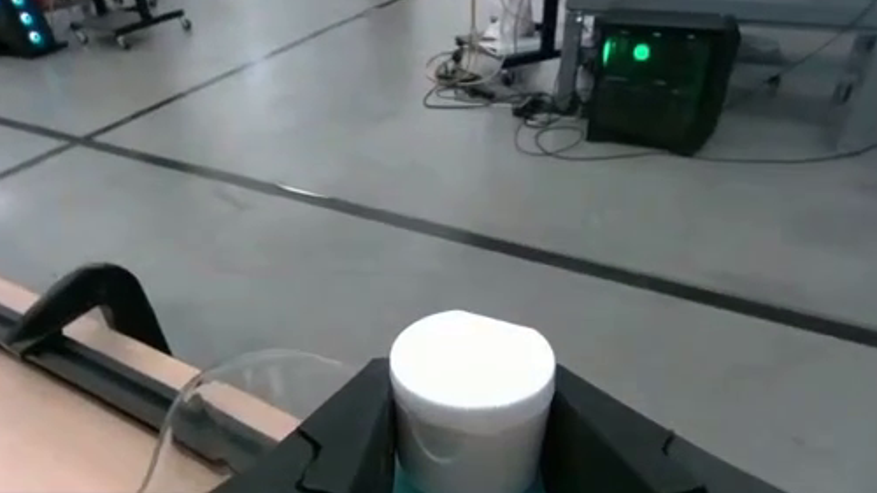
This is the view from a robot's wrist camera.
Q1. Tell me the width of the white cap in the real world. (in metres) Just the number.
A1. 0.027

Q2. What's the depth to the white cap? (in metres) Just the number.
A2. 0.092

